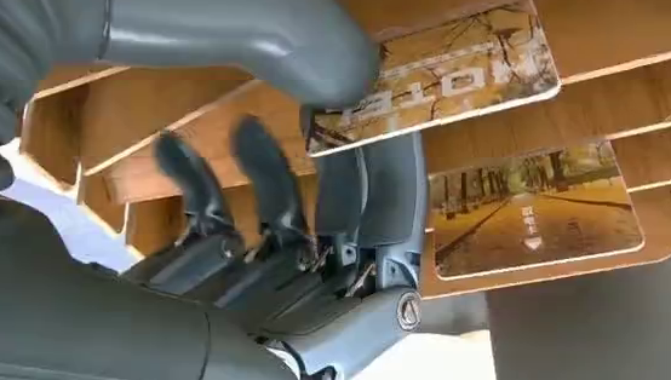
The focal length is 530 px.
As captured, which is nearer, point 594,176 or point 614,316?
point 594,176

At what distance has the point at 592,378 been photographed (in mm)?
204

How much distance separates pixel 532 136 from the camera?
0.154 metres

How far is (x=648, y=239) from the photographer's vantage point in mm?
176

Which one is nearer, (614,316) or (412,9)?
(412,9)

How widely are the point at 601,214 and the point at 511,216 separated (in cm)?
2.3

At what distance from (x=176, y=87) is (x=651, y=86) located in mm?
145

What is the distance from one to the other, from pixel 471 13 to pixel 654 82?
0.216 feet

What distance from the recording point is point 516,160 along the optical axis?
15.5 cm

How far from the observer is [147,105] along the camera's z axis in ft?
0.583

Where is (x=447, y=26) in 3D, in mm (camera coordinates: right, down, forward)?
(27, -39, 124)

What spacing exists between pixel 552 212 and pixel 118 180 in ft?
0.513

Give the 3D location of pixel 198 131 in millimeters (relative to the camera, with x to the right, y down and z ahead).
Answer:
(-50, -22, 198)

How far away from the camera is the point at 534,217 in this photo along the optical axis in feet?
0.459

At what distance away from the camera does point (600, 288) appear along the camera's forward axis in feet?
0.728

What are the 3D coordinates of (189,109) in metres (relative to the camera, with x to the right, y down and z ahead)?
(-0.045, -0.025, 0.168)

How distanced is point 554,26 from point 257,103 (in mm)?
102

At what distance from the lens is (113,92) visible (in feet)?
0.613

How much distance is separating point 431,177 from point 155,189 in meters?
0.106

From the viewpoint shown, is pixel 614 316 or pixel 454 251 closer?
pixel 454 251

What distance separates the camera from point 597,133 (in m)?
0.146
